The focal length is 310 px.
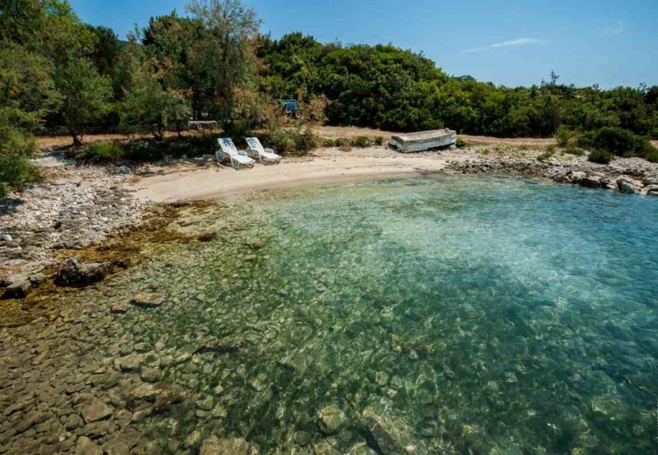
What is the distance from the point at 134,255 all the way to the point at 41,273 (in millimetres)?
2039

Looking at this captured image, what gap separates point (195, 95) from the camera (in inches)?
875

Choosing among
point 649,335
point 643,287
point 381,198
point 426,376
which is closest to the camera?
point 426,376

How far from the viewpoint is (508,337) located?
6172mm

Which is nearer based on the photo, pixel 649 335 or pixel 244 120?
pixel 649 335

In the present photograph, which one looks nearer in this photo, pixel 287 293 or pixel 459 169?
pixel 287 293

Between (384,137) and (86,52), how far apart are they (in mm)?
24704

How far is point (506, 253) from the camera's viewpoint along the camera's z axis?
381 inches

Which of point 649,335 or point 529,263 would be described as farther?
point 529,263

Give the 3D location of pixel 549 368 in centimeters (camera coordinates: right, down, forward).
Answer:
(390, 249, 549)

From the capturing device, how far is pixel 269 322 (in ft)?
21.6

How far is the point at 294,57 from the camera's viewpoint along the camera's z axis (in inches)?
1508

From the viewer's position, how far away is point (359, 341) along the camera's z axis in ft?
19.9

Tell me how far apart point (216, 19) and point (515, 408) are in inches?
910

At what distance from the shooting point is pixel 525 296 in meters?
7.50

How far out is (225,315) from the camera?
677 cm

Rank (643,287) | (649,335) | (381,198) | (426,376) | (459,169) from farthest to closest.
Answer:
(459,169), (381,198), (643,287), (649,335), (426,376)

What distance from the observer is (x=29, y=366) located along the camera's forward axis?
17.6ft

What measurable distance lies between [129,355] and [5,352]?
7.42 ft

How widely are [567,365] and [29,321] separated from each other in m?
10.5

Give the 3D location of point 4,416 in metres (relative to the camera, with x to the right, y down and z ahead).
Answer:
(-4.71, 2.75, 4.52)

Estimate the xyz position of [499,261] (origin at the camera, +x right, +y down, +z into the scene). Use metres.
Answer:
(5.04, 1.00, 9.20)

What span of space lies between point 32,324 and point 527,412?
9233mm
